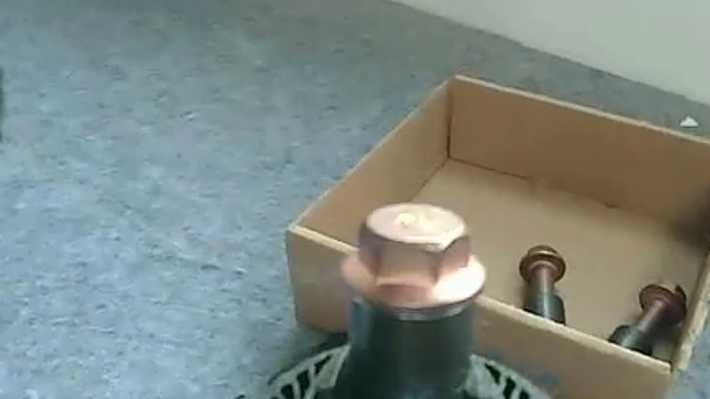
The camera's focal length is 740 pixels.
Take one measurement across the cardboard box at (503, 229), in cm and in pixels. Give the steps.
Actual size ≈ 15.7 cm
Endpoints: (356, 167), (706, 314)
Apparent size = √((706 − 356)² + (314 − 167)²) = 380 px
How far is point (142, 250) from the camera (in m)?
0.36
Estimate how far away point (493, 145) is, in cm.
39.4
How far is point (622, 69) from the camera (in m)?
0.50
